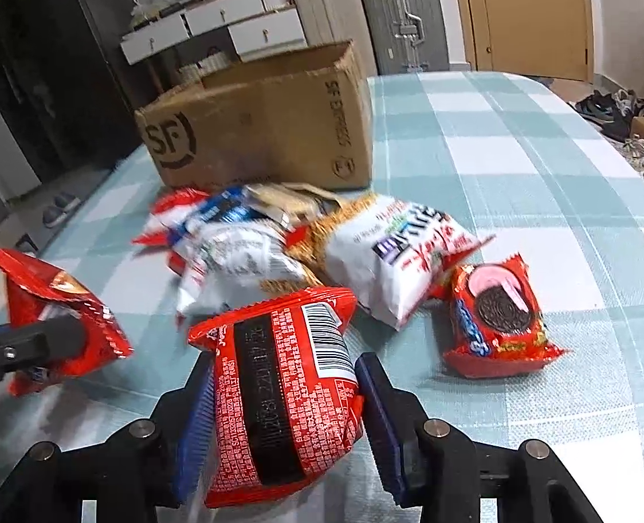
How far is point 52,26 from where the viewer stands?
4.142 feet

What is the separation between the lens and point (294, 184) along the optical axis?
0.30 m

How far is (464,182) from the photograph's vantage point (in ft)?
0.90

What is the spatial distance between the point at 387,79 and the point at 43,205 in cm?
253.2

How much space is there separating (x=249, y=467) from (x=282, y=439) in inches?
0.51

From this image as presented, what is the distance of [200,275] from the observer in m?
0.19

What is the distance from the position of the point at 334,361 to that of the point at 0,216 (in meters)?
1.95

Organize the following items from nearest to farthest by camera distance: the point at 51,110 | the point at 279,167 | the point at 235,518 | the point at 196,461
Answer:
1. the point at 196,461
2. the point at 235,518
3. the point at 279,167
4. the point at 51,110

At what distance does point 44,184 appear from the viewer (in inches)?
88.86

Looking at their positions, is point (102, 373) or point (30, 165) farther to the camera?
point (30, 165)

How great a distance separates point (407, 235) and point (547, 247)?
0.384ft

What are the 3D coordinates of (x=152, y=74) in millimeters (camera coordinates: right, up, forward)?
(-958, 1110, 1670)

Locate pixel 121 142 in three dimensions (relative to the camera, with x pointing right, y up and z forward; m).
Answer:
(-1.249, 0.771, 1.876)

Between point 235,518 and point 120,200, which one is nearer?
point 235,518

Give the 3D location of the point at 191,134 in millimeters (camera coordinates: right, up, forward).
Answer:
(-110, 111, 275)

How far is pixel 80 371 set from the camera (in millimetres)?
137

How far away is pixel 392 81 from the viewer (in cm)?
51.0

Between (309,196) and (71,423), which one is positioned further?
(309,196)

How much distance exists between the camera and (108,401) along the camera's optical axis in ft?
0.60

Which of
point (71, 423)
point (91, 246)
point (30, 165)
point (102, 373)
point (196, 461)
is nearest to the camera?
point (196, 461)

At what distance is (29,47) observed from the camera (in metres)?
1.35

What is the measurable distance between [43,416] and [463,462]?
0.890 ft

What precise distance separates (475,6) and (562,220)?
2130 mm
